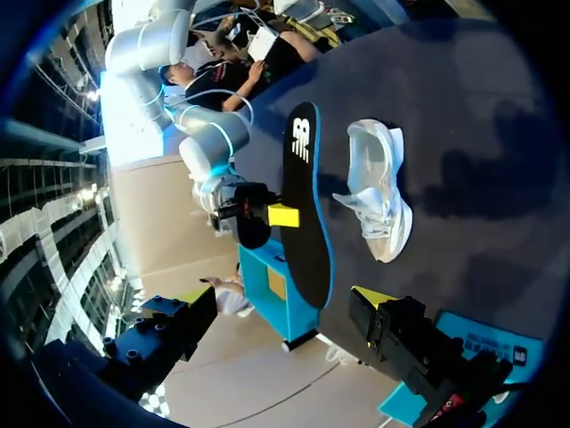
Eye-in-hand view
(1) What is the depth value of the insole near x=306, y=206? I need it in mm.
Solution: Roughly 210 millimetres
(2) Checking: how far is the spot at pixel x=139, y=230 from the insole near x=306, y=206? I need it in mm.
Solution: Roughly 2518 millimetres
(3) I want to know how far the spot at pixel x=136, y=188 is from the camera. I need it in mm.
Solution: Roughly 1697 millimetres
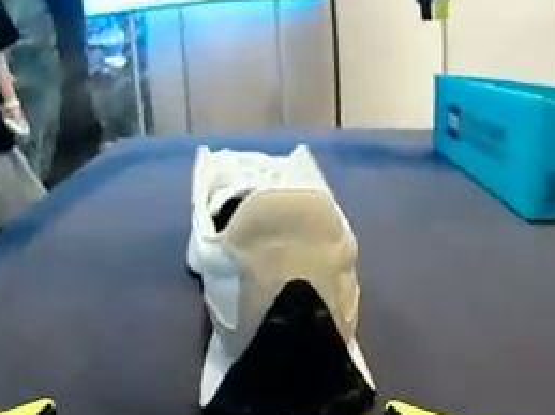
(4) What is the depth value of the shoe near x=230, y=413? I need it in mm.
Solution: Roughly 204 millimetres
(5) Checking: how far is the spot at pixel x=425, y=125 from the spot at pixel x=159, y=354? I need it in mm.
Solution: Roughly 2191 millimetres
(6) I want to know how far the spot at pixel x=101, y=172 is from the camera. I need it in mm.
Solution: Roughly 733 millimetres
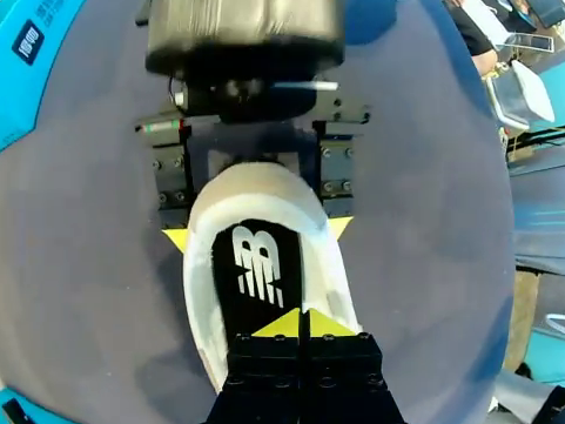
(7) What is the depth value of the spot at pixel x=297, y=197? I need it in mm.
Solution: Roughly 89 millimetres
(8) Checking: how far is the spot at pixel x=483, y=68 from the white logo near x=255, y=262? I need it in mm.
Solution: Roughly 1017 millimetres
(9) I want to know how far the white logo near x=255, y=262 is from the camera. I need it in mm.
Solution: Roughly 161 millimetres
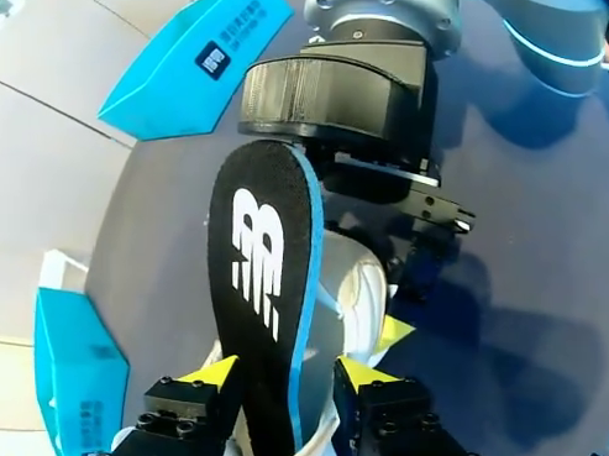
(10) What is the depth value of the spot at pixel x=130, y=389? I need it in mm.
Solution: Roughly 304 millimetres
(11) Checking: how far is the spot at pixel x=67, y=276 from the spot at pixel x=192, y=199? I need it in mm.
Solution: Roughly 1365 millimetres
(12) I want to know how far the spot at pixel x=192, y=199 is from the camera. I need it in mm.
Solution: Roughly 349 millimetres
